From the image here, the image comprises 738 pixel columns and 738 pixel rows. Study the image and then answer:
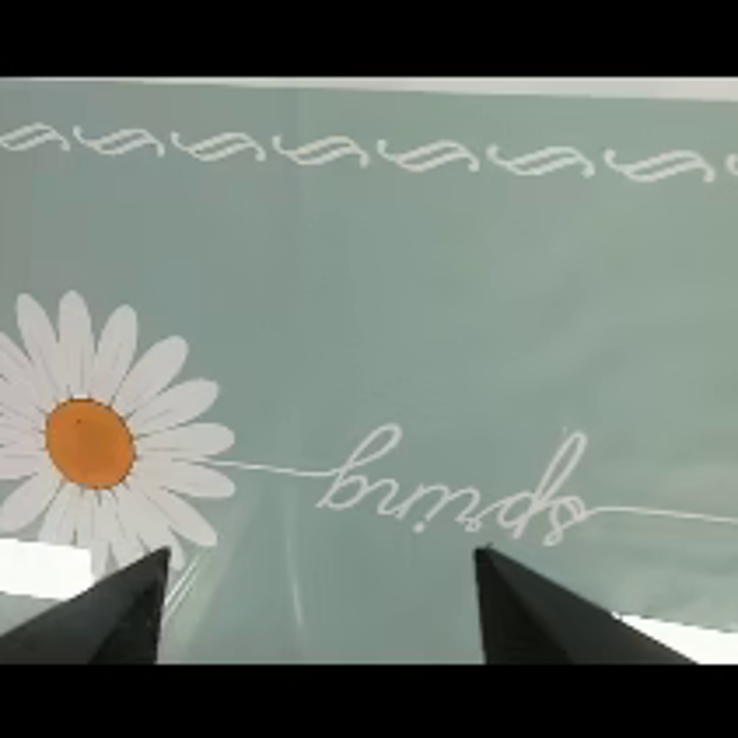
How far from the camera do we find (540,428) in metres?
0.300

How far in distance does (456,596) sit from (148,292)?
0.173 meters

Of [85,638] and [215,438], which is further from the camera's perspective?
[215,438]

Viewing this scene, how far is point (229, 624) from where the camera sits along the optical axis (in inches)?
13.61

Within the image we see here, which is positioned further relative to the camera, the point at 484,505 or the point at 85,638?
the point at 484,505

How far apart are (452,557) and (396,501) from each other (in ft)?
0.106

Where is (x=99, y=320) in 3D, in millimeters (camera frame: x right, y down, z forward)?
(-106, -19, 311)

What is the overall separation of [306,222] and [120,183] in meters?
0.071

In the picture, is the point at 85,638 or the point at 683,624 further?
the point at 683,624

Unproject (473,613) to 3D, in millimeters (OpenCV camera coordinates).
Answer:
(43, 100, 326)

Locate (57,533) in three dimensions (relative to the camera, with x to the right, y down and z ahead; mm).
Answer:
(-138, 73, 344)

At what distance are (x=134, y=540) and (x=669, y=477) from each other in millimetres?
218

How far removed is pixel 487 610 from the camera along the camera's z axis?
18.4 centimetres

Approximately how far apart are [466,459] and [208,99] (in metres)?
0.161

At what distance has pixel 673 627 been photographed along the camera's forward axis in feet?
1.038

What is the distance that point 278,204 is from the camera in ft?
0.950

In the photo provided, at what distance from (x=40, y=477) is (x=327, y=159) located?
0.183 metres

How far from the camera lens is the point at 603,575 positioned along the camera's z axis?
31.3 cm

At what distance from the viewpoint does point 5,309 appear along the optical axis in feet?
1.035

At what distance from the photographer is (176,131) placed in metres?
0.287

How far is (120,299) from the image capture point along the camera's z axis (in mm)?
308
